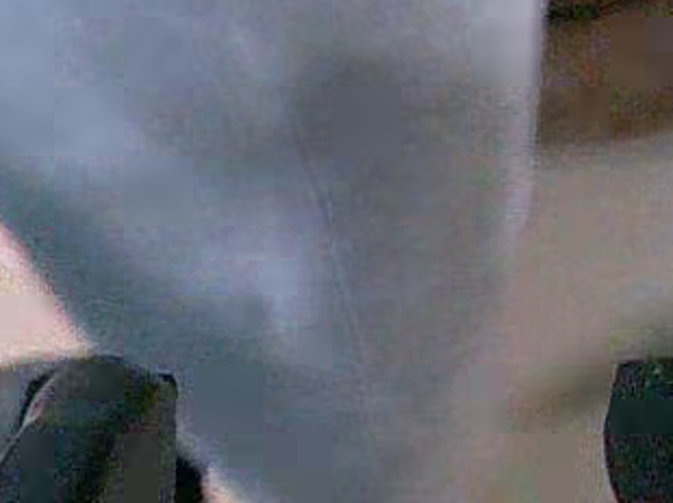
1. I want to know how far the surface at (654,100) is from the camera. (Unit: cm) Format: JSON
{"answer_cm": 44.9}
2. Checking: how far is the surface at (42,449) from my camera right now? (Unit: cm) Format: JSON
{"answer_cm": 7.4}
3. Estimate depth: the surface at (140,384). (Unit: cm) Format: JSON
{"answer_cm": 9.0}
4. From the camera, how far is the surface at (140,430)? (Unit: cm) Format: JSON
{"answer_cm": 8.4}
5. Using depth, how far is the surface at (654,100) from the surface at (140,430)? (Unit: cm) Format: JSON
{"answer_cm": 41.6}
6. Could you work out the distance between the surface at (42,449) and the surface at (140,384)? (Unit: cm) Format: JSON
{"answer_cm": 1.7}
